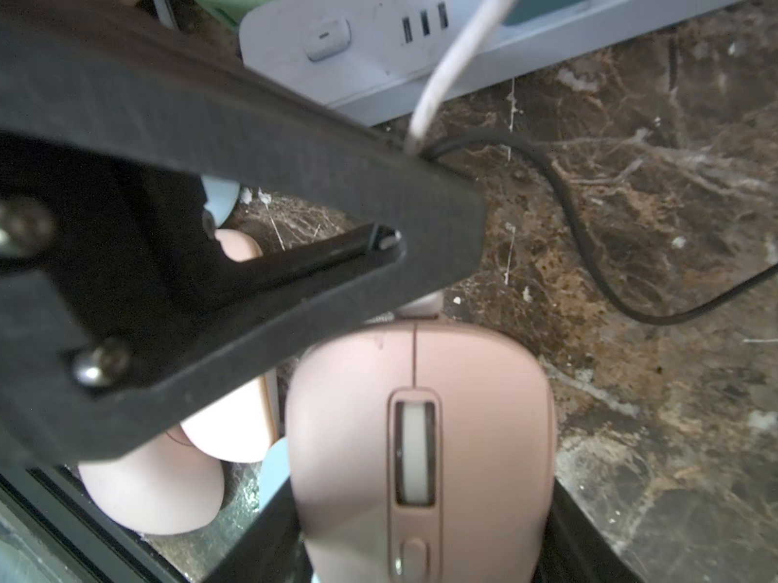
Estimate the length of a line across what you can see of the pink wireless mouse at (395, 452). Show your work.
Real size ≈ 5.8 cm
Opposite edges: (289, 452), (554, 452)
Apparent size = 554 − 289 = 265 px
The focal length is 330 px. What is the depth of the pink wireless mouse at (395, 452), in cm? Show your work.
Distance from the camera = focal length × real size / apparent size = 330 × 5.8 / 265 = 7.2 cm
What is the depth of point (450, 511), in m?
0.068
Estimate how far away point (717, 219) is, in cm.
11.9
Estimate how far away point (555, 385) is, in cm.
13.8
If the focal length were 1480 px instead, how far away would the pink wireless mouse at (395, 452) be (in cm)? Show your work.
Distance from the camera = focal length × real size / apparent size = 1480 × 5.8 / 265 = 32.4 cm
